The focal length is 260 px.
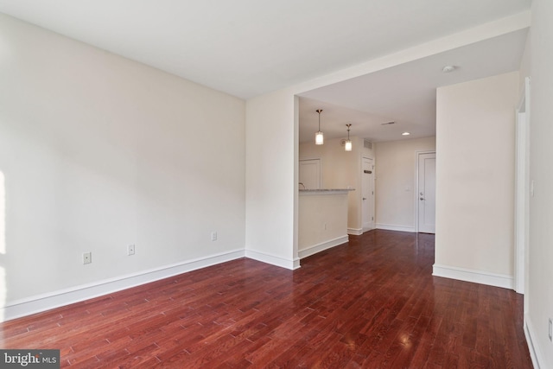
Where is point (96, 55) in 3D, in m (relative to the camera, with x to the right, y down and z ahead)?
(-1.96, -1.40, 2.78)

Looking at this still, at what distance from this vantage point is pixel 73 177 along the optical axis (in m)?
2.62

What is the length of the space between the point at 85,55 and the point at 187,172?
5.49ft

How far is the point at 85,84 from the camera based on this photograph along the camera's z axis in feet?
8.87

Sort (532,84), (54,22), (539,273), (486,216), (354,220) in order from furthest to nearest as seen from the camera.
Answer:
1. (354,220)
2. (486,216)
3. (54,22)
4. (532,84)
5. (539,273)

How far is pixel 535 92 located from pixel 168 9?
9.69 feet

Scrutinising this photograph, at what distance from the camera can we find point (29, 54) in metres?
2.38

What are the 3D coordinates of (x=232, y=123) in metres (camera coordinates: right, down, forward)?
(-0.73, -1.02, 4.25)

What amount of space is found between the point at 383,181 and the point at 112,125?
6650 millimetres

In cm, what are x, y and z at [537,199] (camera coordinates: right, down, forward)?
(181, 10, 177)

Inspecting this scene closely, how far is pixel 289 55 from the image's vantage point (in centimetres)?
293

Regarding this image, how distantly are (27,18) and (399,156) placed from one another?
738 centimetres

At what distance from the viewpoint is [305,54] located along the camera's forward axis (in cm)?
291

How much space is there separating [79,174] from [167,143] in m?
1.04

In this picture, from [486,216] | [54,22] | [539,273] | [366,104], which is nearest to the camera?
[539,273]

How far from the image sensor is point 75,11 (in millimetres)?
2230

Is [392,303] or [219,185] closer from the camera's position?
[392,303]

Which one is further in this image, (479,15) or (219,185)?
(219,185)

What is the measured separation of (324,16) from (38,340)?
3.52 m

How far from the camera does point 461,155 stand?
3301 millimetres

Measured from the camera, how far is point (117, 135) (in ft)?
9.61

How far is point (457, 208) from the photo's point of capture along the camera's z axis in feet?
11.0

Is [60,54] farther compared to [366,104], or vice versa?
[366,104]
